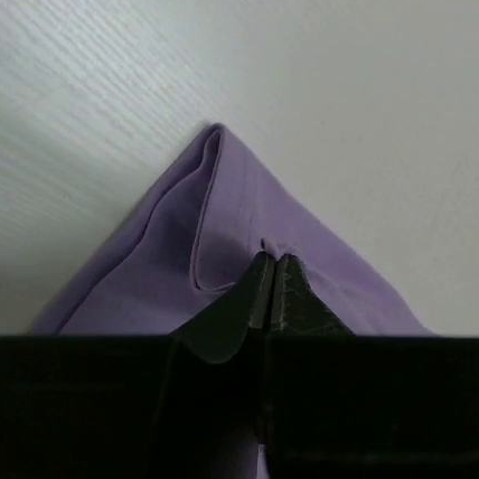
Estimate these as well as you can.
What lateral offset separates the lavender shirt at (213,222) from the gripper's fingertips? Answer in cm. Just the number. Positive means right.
-3.0
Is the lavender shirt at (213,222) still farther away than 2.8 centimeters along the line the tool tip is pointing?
Yes
